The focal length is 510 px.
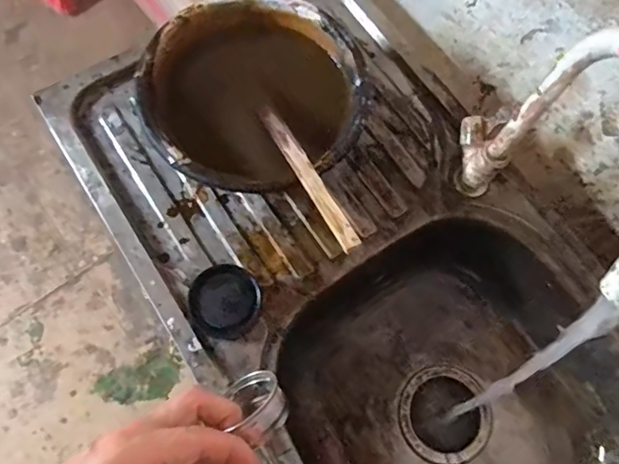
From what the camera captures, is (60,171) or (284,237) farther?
(60,171)

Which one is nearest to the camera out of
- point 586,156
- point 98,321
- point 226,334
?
point 226,334

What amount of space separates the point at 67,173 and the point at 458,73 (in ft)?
3.57

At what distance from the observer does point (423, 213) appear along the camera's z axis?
53.2 centimetres

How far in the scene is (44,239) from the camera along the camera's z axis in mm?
1281

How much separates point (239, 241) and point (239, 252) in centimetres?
1.1

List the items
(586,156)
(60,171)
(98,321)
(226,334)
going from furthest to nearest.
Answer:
(60,171) > (98,321) > (586,156) > (226,334)

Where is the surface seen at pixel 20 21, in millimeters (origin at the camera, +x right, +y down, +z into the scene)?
(-861, -627, 1518)

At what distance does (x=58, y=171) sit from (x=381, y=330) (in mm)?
1089

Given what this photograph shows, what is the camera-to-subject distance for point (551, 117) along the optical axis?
553 millimetres

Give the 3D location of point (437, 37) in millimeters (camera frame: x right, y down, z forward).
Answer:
(160, -243, 626)

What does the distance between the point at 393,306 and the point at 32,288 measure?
1.00 meters

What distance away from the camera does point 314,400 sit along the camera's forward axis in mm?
572

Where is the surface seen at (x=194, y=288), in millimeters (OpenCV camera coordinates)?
(-106, 52, 470)

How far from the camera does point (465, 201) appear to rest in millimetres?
535

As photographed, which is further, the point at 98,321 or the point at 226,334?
the point at 98,321

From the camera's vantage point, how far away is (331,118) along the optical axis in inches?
24.55

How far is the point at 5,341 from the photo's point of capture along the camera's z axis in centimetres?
119.9

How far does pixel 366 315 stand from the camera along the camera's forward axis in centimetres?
60.7

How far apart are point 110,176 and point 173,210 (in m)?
0.08

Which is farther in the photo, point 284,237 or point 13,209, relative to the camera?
point 13,209

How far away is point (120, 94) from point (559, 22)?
1.493ft

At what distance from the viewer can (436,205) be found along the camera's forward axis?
0.54 metres
